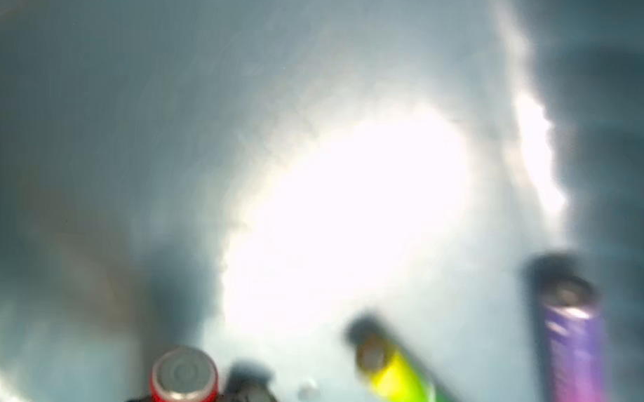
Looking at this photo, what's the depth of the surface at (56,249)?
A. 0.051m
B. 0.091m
B. 0.091m

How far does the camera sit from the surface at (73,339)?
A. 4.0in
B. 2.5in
A. 4.0in

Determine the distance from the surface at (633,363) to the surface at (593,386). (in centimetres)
1.0cm

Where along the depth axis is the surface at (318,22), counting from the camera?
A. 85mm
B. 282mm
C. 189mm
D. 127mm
A. 85mm

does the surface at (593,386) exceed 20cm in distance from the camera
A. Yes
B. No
B. No

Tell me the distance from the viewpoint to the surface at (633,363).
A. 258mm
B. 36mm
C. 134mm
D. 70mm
C. 134mm

